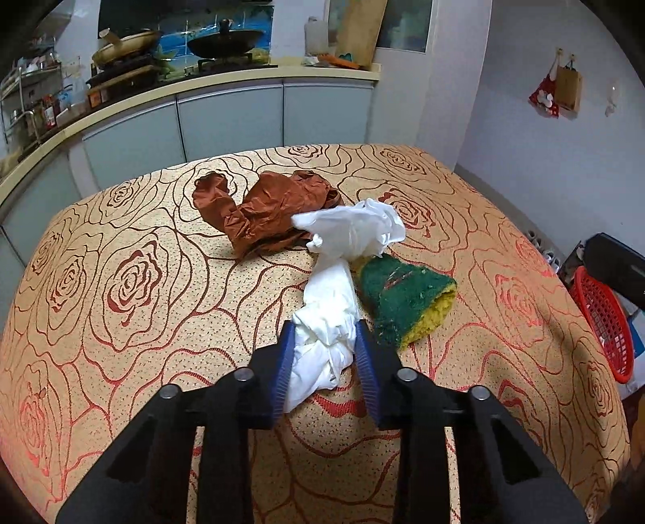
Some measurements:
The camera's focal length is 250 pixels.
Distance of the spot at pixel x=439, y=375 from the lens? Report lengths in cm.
Roughly 12.8 centimeters from the viewpoint.
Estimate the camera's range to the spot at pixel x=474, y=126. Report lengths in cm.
The camera is 160.9 centimeters from the spot at pixel x=474, y=126.
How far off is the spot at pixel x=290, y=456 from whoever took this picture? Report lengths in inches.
3.7 inches from the camera.
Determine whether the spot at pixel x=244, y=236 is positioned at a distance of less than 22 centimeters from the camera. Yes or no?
Yes
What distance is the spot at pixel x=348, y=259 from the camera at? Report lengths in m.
About 0.153 meters.
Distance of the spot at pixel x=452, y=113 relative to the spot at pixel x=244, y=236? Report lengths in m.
Approximately 0.949 meters.
